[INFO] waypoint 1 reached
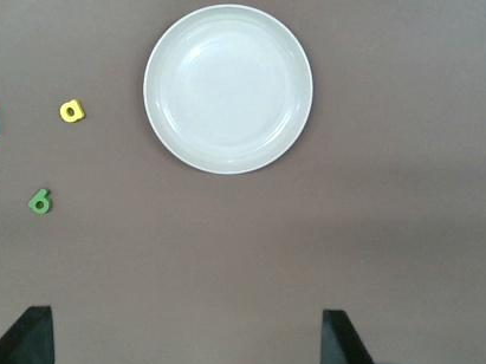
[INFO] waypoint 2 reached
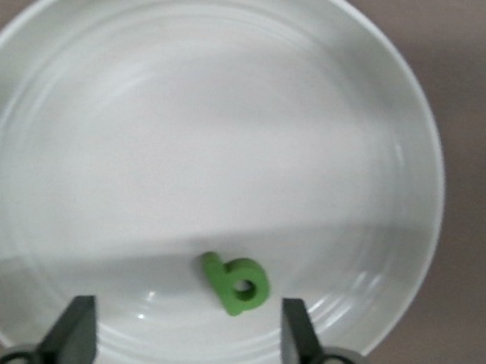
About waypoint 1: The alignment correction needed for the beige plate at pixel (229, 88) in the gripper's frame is two centimetres right and nine centimetres up.
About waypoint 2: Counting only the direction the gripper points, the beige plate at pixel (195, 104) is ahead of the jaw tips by three centimetres.
